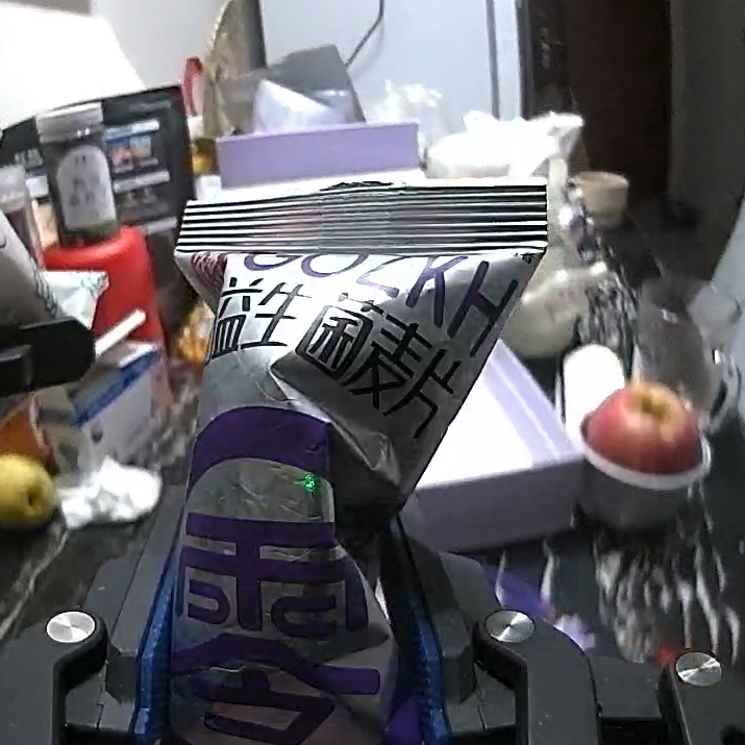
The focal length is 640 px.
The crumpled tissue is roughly 0.05 meters across.
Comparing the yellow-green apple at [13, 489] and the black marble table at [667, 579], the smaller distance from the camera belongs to the black marble table.
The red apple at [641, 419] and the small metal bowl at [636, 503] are 0.05 meters apart.
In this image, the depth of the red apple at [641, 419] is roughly 0.35 meters.
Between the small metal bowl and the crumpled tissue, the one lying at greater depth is the crumpled tissue.
